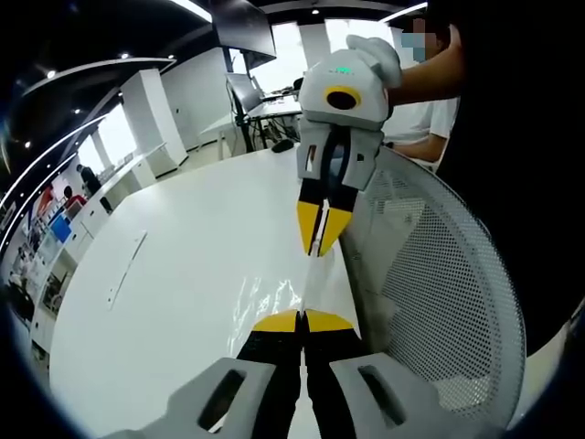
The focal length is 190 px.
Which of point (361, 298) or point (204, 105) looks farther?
point (204, 105)

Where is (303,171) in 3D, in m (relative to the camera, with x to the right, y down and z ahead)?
(0.004, -0.044, 0.172)

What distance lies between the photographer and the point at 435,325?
16.0 centimetres

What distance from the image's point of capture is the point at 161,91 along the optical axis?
2.725 metres

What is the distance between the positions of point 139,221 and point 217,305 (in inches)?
22.90

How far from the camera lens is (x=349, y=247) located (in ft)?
1.150

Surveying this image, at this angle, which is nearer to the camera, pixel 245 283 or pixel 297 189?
pixel 245 283

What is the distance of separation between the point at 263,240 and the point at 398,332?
11.71 inches

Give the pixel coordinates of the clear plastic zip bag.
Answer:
(274, 297)

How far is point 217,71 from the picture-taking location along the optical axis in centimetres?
311.8

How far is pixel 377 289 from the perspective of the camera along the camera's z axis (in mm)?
272

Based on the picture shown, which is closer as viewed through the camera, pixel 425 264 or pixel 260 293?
pixel 425 264

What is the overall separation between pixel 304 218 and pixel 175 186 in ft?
2.620

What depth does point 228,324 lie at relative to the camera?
10.20 inches

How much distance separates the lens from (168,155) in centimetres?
315.8

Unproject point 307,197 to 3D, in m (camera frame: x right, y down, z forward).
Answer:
(0.008, -0.022, 0.180)

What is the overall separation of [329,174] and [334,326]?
5.23 inches

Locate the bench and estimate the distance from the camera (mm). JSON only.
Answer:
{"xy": [174, 274], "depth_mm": 351}

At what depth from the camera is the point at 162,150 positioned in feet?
9.972
